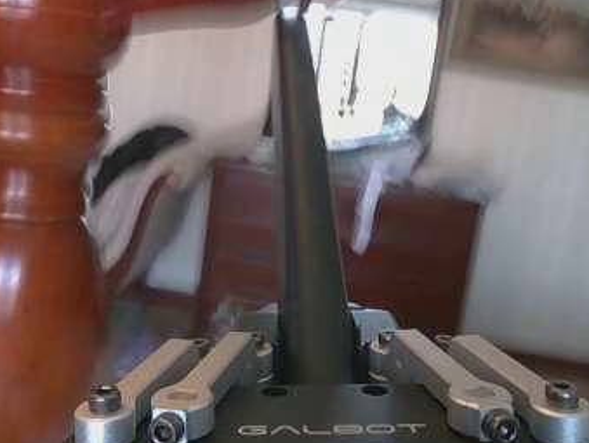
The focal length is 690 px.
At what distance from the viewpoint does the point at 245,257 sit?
9.872ft

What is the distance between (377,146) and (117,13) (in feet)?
8.725

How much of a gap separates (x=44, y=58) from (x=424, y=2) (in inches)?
120.77

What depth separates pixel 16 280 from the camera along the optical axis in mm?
321

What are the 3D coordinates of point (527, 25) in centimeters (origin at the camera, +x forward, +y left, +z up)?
(314.1, -108.0, 91.3)

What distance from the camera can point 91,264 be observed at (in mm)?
355

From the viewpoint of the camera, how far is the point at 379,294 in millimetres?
2993

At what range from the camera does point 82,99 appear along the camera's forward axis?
323mm

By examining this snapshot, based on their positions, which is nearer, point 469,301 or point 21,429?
point 21,429

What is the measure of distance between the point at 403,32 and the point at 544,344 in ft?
5.531

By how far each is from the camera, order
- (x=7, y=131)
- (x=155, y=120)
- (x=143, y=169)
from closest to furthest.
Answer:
(x=7, y=131), (x=143, y=169), (x=155, y=120)

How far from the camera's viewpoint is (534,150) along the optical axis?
128.86 inches

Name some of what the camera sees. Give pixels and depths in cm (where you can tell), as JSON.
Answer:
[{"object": "black clothes hanger", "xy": [304, 179]}, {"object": "reddish wooden coat stand", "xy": [30, 179], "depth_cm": 32.0}]

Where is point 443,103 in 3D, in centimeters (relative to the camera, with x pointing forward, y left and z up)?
(326.0, -71.2, 56.7)

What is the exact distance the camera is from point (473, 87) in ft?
10.603

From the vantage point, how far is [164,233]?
3110mm

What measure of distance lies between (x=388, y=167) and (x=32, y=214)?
263.0 cm

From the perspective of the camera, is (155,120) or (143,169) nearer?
(143,169)
